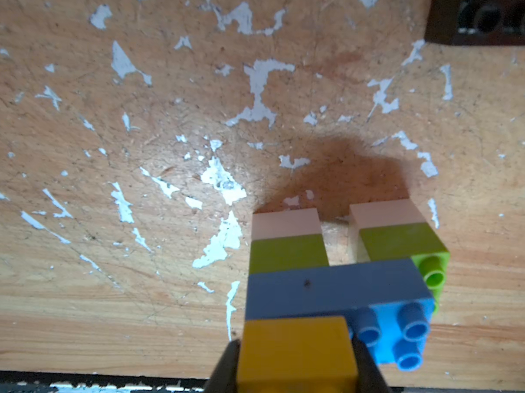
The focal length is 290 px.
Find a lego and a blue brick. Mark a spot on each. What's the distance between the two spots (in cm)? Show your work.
Lego: at (295, 368), depth ≈ 7.4 cm
Blue brick: at (379, 294), depth ≈ 9.9 cm
Offset in the image plane ≈ 3.0 cm
Depth offset = 9.9 - 7.4 = 2.5 cm
Distance = √(offset in the image plane² + depth offset²) = √(3.0² + 2.5²) = 3.9 cm
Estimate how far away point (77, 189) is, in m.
0.130
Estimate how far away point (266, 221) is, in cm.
13.7
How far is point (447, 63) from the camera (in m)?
0.118
